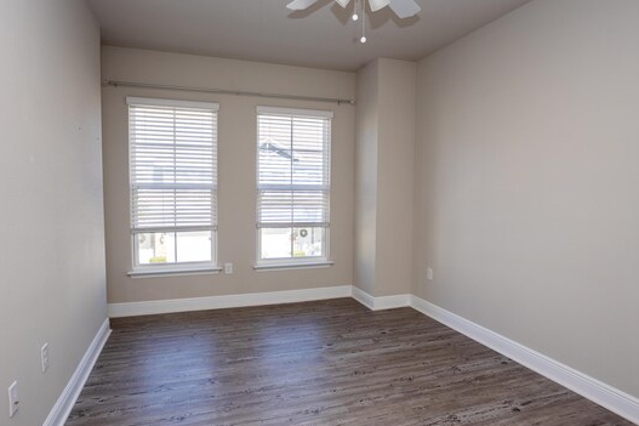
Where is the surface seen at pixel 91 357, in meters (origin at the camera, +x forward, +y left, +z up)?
(2.79, 1.69, -1.07)

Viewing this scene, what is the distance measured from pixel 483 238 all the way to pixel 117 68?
12.6 feet

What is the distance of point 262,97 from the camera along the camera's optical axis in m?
4.26

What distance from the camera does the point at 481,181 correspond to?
132 inches

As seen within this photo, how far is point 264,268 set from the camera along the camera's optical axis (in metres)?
4.34

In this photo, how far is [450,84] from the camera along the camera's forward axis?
372 centimetres

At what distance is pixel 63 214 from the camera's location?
2.22 m

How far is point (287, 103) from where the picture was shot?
4.35 metres

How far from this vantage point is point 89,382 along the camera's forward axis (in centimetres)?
254

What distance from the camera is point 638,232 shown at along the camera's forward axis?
2202 millimetres

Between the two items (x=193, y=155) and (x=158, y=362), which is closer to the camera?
(x=158, y=362)

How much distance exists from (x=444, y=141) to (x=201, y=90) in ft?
8.42

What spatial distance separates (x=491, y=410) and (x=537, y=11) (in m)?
2.76

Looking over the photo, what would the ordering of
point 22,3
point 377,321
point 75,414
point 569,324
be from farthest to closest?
point 377,321 → point 569,324 → point 75,414 → point 22,3

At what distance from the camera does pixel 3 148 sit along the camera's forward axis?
60.2 inches

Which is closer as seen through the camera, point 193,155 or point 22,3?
point 22,3

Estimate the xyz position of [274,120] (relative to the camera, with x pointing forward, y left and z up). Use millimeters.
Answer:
(4324, 512, 1048)

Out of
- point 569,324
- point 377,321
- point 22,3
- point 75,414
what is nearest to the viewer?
point 22,3

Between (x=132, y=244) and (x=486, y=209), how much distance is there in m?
3.45

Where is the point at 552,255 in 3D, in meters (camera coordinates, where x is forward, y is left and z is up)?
(2.72, -1.66, -0.30)

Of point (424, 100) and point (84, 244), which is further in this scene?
point (424, 100)

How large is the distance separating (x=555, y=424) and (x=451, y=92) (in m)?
2.83

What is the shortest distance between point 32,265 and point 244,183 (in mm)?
2576
